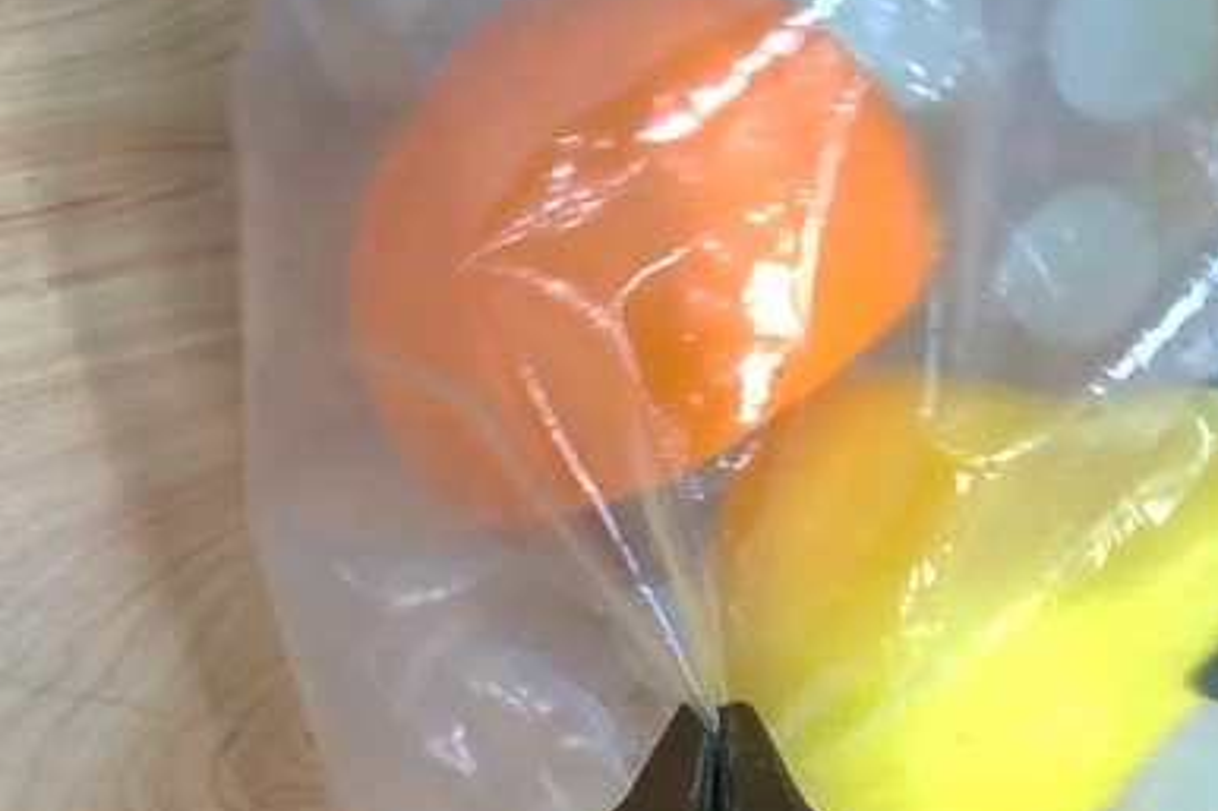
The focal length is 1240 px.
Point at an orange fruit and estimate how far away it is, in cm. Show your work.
Location: (651, 216)
Opposite edges: (376, 396), (855, 61)
Size in the image = sqrt((855 - 376)^2 + (396 - 61)^2) = 585 px
Actual size ≈ 6.9 cm
Depth = focal length * actual size / size in the image = 1240 * 6.9 / 585 = 14.6 cm
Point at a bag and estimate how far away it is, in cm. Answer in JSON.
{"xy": [1042, 301], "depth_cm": 24.3}
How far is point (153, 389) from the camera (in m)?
0.183
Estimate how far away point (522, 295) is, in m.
0.135
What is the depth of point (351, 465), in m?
0.192
